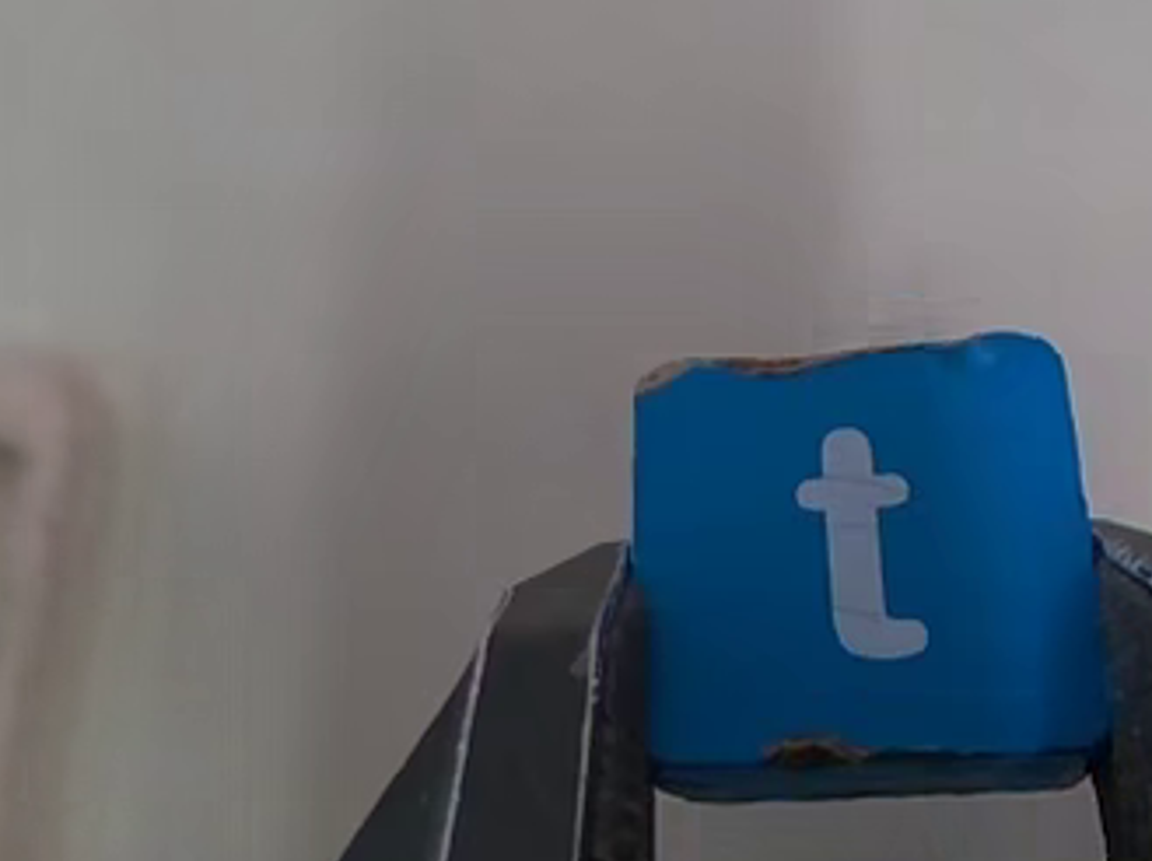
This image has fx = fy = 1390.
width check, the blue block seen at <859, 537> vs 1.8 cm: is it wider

Yes

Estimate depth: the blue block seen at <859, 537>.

0.094 m

